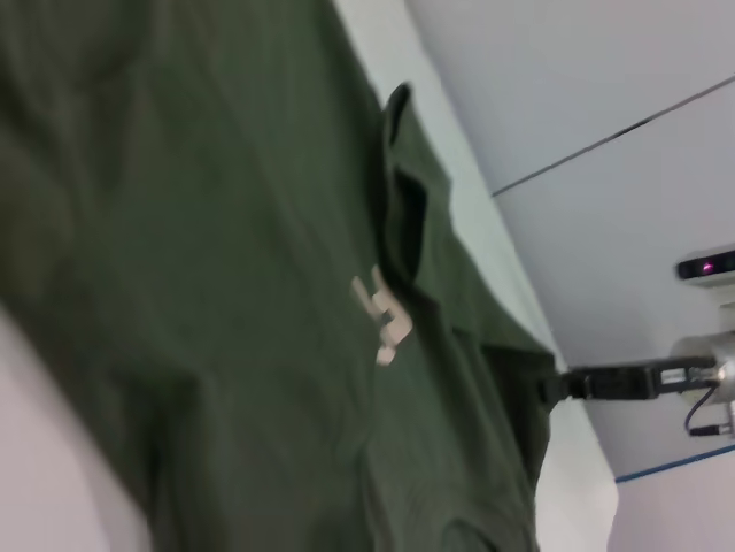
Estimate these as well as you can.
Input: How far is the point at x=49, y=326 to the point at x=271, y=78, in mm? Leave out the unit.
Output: 260
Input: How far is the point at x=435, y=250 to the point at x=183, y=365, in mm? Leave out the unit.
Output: 285
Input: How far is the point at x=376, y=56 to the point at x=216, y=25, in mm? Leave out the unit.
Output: 319
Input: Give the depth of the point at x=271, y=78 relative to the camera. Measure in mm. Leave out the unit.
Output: 414
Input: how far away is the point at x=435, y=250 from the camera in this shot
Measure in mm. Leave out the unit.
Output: 474
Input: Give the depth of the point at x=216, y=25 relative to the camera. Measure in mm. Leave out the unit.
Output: 379
